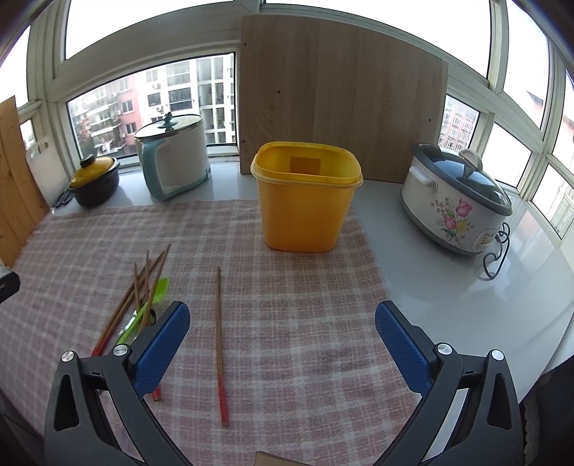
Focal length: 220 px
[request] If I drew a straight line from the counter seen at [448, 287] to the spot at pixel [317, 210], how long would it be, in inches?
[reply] 11.3 in
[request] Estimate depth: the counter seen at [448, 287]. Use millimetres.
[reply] 312 mm
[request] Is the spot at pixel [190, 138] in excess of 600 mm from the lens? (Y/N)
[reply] N
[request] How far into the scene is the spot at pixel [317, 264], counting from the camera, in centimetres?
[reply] 33.8 cm
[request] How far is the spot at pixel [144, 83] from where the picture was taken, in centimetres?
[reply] 43.0 cm
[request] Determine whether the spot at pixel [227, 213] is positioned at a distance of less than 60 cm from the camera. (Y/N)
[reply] Y
